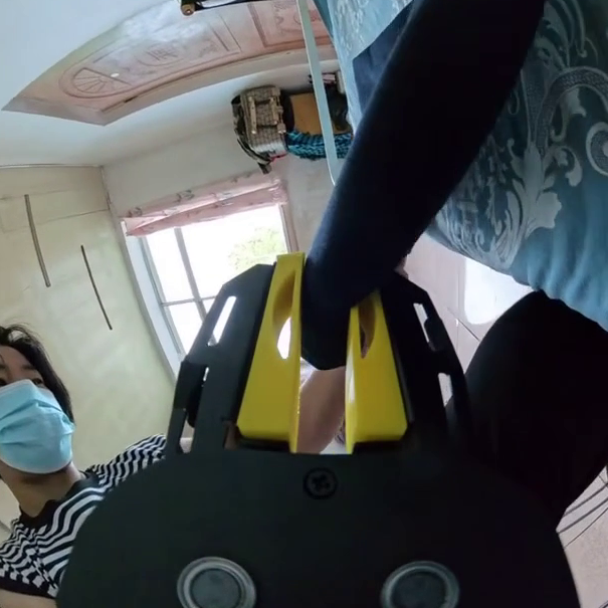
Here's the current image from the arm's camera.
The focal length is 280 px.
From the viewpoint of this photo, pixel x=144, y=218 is 3.0 m away.
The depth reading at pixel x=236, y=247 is 3.4 m.
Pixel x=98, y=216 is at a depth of 2.8 m.
